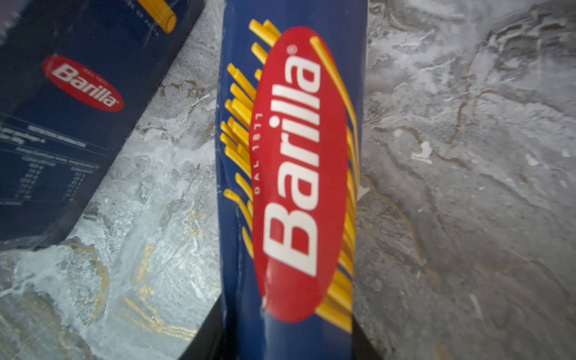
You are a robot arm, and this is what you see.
the point at (134, 327) or the point at (325, 251) nearer to camera
Answer in a sentence.
Of the point at (134, 327) and the point at (325, 251), the lower depth value goes to the point at (325, 251).

Estimate how far the point at (395, 39) lies from the point at (68, 298) in the physical scene. Answer in a sentence.
From the point at (68, 298) to the point at (395, 39) it is 26.9 centimetres.

Calculate the distance from the point at (436, 156) to the point at (478, 106). Answer in a sentence.
A straight line from the point at (436, 156) to the point at (478, 106) would be 4.1 centimetres long.

distance camera the point at (395, 39)
Answer in a sentence.
From the viewpoint of this photo, the point at (395, 39) is 13.8 centimetres away.

Which has more distance from the camera: the point at (68, 298) or the point at (67, 96)? Answer in a sentence.
Ranking the point at (67, 96) and the point at (68, 298) by depth, the farther comes out as the point at (68, 298).

Please report the distance between the lens and the point at (436, 156). Answer in a sentence.
Along the camera's viewing axis, the point at (436, 156) is 12.3 centimetres out.

i need the depth for the point at (478, 106)
Answer in a sentence.
Looking through the camera, the point at (478, 106) is about 12.6 centimetres away.

